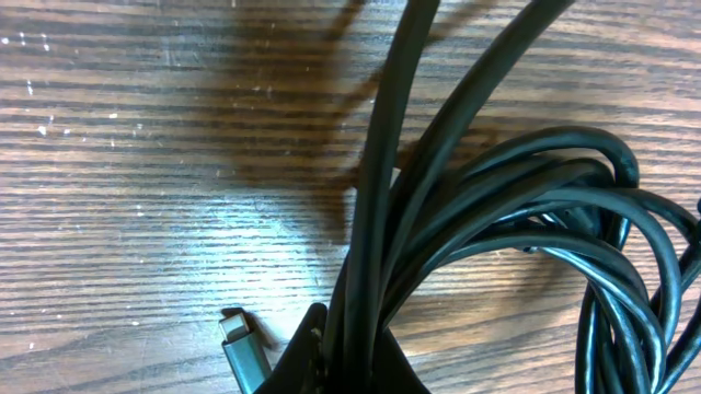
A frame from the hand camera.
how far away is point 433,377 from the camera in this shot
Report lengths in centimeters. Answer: 14.9
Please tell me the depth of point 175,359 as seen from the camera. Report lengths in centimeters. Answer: 12.5
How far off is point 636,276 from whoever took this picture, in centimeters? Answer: 11.1
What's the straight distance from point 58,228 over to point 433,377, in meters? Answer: 0.143
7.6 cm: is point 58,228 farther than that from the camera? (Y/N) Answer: Y
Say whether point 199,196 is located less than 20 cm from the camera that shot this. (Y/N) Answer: Y
